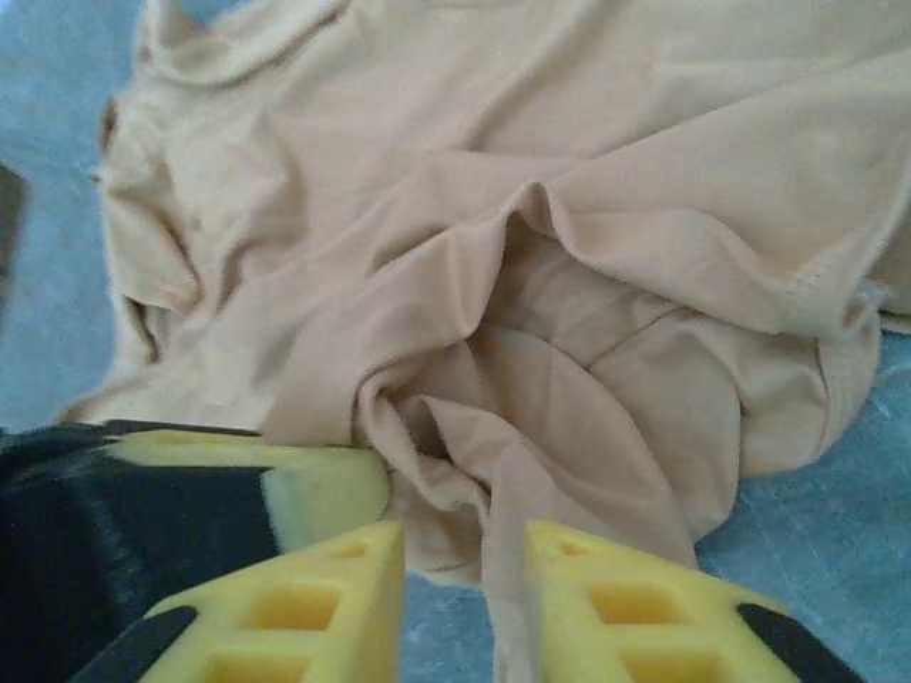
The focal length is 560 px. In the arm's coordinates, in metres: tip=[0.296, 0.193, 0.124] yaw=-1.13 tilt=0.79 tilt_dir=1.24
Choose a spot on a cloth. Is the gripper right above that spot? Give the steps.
Cloth: at (574, 185)
Spot straight below the gripper: (624, 477)
Offset right in the image ≈ -0.021 m
Offset up in the image ≈ 0.092 m
Image right, in the arm's axes = (cos(yaw), sin(yaw)) = (cos(-1.13), sin(-1.13)) = (0.427, -0.904)
Image up, in the arm's axes = (-sin(yaw), cos(yaw)) = (0.904, 0.427)
Move = offset right × image right + offset up × image up = -0.021 × (0.427, -0.904) + 0.092 × (0.904, 0.427) = (0.074, 0.058) m
Target = tip + move = (0.296, 0.193) + (0.074, 0.058) = (0.370, 0.251) m
Length of the move = √(0.074² + 0.058²) = 0.094 m
Lined up (within 0.02 m)? 0.094 ≥ 0.02, so no
